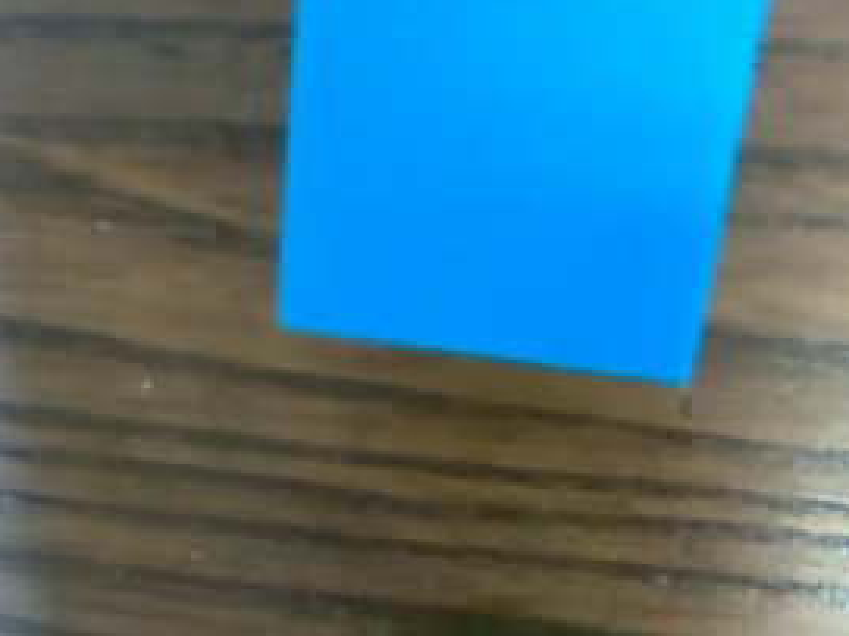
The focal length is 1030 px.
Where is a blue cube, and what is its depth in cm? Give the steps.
Position in the image: (531, 26)
Endpoints: (293, 95), (734, 156)
Apparent span = sqrt((734 - 293)^2 + (156 - 95)^2) = 445 px
Actual span: about 2.7 cm
Distance = focal length * actual span / apparent span = 1030 * 2.7 / 445 = 6.2 cm
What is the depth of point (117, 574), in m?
0.099
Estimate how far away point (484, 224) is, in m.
0.063
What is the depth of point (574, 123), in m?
0.061
